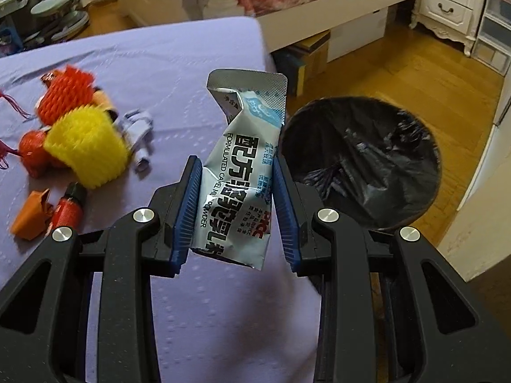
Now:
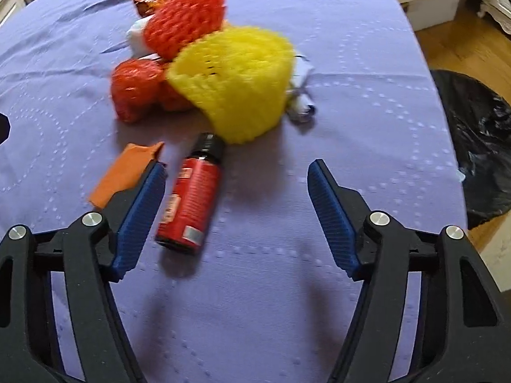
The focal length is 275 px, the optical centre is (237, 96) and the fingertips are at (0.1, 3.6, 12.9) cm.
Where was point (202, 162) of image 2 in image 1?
[68, 203]
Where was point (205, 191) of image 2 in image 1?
[68, 222]
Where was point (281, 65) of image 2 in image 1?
[97, 135]
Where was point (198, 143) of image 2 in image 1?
[68, 189]
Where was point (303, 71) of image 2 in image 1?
[142, 130]
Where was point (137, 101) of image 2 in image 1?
[33, 162]
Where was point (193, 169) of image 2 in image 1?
[63, 207]
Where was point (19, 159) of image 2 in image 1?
out of view
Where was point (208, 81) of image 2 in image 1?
[59, 148]
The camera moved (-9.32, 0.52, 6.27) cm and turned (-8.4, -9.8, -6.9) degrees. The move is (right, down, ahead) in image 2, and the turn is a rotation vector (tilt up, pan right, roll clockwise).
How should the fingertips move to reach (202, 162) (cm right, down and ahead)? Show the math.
Match in image 1: (68, 203)
Lens distortion: too large to triangulate
Depth ≈ 14.8 cm
Right of the camera = (x − centre x) × depth ÷ focal length = (202 − 237) × 14.8 ÷ 275 = -1.9 cm
Down from the camera = (y − centre y) × depth ÷ focal length = (162 − 96) × 14.8 ÷ 275 = 3.6 cm
Offset = (right, down, depth) − fingertips = (-1.9, 3.6, 14.8) − (0.1, 3.6, 12.9) = (-2.0, 0.0, 1.9) cm
Between the fingers? no
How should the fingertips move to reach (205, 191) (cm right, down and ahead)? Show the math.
Match in image 1: (68, 222)
Lens distortion: too large to triangulate
Depth ≈ 13.9 cm
Right of the camera ≈ -1.7 cm
Down from the camera ≈ 5.0 cm
Offset = (right, down, depth) − fingertips = (-1.7, 5.0, 13.9) − (0.1, 3.6, 12.9) = (-1.8, 1.4, 1.0) cm
Between the fingers? maybe
